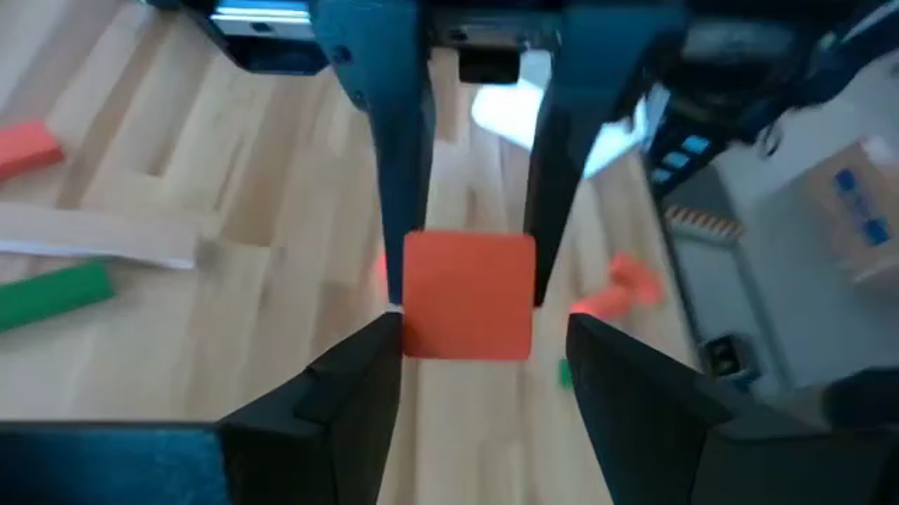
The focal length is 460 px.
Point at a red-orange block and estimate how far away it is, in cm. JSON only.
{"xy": [467, 268], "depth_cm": 10.7}
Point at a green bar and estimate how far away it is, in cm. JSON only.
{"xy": [42, 296], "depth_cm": 28.2}
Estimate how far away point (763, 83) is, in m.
0.143
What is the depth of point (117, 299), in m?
0.310
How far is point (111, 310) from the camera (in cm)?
30.5
